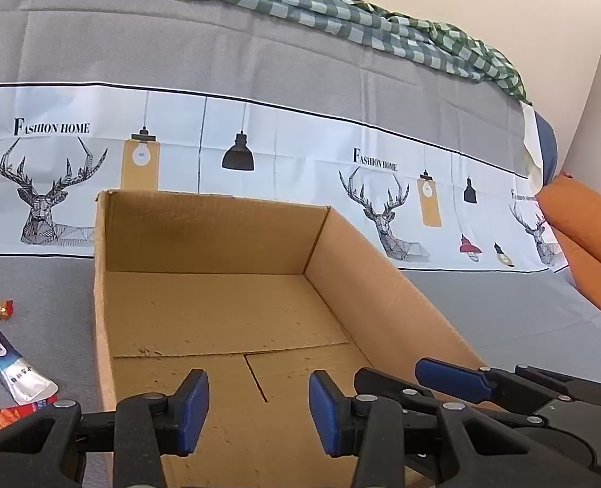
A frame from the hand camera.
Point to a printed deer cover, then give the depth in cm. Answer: (218, 149), 65.5 cm
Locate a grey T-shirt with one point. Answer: Not in view
